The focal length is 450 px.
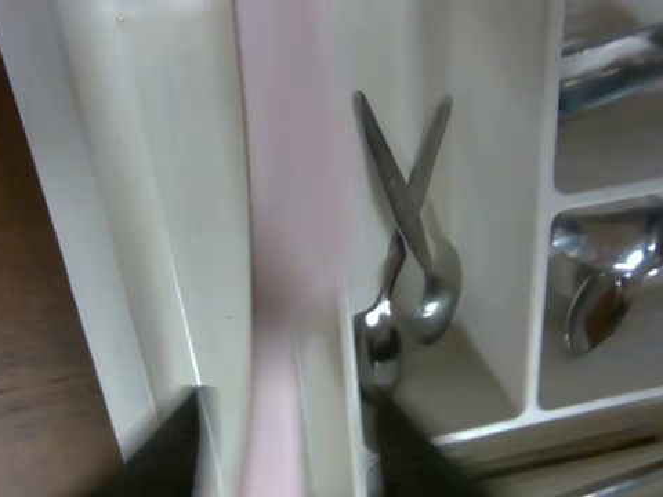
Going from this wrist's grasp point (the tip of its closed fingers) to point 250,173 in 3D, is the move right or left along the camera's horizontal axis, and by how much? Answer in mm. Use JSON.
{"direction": "left", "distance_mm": 26}

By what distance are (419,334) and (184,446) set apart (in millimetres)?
182

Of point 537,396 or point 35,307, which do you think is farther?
point 537,396

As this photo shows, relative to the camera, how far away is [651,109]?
0.231 meters

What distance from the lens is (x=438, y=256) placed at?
231 millimetres

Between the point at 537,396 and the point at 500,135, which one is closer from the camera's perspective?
the point at 500,135

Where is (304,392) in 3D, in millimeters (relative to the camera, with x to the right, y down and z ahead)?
(-14, 71, 220)

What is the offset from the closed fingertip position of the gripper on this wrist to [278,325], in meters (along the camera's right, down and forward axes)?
(-0.016, 0.003, 0.118)

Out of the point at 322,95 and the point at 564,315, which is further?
the point at 564,315

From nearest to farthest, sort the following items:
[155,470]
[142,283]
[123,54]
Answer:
[155,470], [123,54], [142,283]

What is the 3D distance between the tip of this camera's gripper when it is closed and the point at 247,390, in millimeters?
135

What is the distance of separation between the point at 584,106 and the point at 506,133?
64mm

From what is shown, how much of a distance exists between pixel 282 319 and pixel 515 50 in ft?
0.481

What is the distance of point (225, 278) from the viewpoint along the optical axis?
20.6 centimetres

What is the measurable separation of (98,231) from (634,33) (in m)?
0.247

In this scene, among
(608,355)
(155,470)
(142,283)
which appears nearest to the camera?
(155,470)

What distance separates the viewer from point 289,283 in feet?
0.684

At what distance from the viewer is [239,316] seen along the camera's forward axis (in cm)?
21.2

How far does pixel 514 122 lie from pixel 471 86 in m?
0.027

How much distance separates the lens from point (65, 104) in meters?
0.132

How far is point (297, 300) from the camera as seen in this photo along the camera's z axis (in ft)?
0.693

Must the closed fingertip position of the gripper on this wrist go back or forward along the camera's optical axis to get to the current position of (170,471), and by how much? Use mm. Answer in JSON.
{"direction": "back", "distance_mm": 33}

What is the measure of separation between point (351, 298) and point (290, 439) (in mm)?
77

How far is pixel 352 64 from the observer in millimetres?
191

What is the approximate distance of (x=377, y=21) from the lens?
0.625ft

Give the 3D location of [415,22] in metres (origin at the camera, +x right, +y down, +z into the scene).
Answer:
(0.035, -0.097, 0.196)

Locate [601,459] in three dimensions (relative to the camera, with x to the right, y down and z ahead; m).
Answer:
(0.172, 0.135, 0.301)
